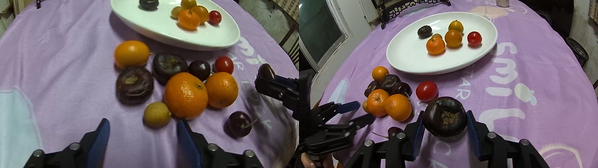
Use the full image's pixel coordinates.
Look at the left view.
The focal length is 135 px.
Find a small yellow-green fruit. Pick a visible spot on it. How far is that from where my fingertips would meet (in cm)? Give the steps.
Where the fingertips would meet: pixel (143, 120), depth ≈ 13.1 cm
Small yellow-green fruit: pixel (156, 114), depth ≈ 11.2 cm
Forward = object depth − fingertip depth = 11.2 − 13.1 = -1.9 cm
Right of the fingertips ≈ 1.2 cm
Down from the fingertips ≈ -1.0 cm
Distance = √(forward² + right² + down²) = √((-1.9)² + 1.2² + (-1.0)²) = 2.5 cm
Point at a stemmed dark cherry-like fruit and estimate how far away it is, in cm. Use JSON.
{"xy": [238, 123], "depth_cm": 10.8}
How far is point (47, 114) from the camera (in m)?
0.116
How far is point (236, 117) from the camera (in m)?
0.113
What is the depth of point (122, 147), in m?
0.110
